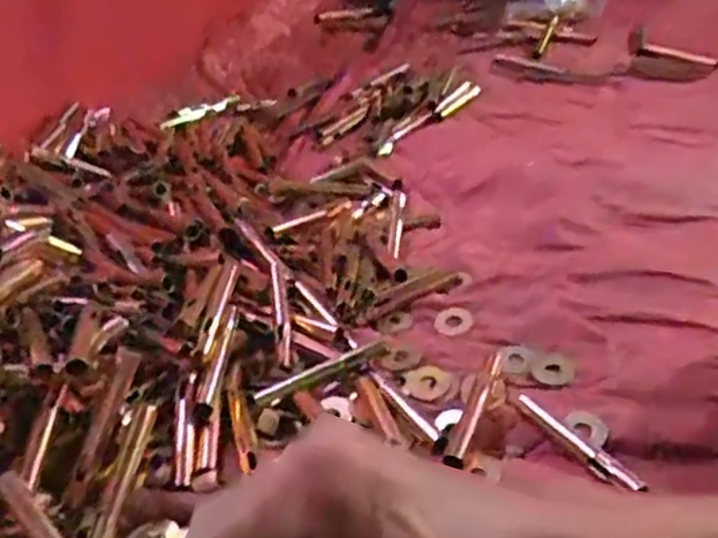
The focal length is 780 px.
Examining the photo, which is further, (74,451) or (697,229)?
(697,229)

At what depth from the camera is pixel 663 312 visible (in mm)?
475

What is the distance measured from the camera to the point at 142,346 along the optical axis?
1.469 ft

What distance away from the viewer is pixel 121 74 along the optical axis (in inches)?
31.02

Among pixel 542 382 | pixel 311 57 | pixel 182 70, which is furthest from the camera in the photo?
pixel 311 57

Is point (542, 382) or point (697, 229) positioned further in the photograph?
point (697, 229)

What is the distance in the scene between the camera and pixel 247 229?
0.581 meters

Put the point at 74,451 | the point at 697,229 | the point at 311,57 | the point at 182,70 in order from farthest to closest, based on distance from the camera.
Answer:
1. the point at 311,57
2. the point at 182,70
3. the point at 697,229
4. the point at 74,451

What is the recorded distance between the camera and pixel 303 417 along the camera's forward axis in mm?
445

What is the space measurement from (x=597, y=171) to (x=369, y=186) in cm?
18.4

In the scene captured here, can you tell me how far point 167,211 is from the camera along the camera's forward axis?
58.2 centimetres

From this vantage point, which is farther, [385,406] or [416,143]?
[416,143]

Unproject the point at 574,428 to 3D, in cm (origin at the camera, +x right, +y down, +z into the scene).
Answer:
(11.3, 8.4, 40.4)

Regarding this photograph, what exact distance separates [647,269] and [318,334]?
220mm

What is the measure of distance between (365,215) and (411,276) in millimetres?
110

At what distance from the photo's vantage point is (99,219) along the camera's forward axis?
0.559 metres

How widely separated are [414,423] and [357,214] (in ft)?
0.789

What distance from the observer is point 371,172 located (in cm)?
66.2

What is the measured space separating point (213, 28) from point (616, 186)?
441mm

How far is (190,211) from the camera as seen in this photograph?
1.995ft

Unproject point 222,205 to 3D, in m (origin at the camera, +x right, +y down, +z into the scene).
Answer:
(-0.107, -0.050, 0.618)

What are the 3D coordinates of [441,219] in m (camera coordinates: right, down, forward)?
(0.064, -0.038, 0.603)

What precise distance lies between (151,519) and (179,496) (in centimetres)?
1.7
